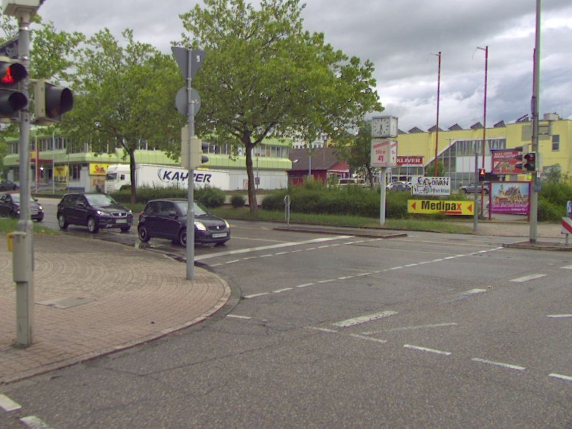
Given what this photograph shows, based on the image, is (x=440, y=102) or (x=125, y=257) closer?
(x=125, y=257)

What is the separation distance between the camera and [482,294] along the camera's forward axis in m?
10.1

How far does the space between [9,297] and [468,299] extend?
696 cm

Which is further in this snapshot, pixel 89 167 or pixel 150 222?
pixel 89 167

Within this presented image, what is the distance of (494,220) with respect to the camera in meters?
32.6

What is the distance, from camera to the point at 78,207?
78.6 feet

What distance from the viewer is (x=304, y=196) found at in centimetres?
3670

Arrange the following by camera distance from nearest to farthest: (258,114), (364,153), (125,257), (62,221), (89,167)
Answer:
(125,257)
(62,221)
(258,114)
(364,153)
(89,167)

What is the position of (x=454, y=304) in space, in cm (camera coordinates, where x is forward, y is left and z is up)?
(916, -245, -127)

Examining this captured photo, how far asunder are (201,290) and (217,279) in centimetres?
163

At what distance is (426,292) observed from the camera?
10.3 metres

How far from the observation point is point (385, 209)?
100 ft

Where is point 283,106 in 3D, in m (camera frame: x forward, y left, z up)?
(28.98, 0.15, 5.13)

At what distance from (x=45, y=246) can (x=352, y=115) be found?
18.8m

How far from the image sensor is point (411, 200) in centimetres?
3314

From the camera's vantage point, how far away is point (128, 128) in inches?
1385

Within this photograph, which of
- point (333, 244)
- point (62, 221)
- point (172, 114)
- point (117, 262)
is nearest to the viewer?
point (117, 262)

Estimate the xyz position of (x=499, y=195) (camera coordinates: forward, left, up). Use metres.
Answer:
(33.00, -11.10, 0.98)

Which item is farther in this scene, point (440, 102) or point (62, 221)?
point (440, 102)

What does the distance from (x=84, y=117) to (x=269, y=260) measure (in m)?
26.0

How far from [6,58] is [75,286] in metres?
5.03

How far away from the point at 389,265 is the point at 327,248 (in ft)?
13.3

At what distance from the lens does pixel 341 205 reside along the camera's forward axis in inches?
1370
